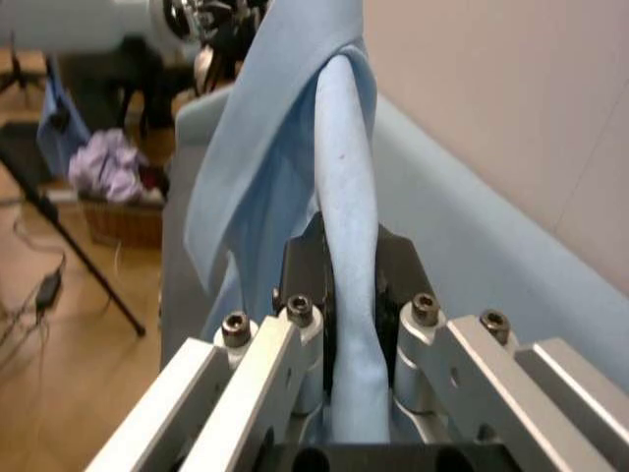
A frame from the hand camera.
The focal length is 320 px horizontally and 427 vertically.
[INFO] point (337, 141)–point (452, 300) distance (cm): 67.5
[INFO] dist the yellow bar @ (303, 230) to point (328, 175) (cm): can't see any yellow bar
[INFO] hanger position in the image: not in the image
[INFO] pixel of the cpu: not in this picture
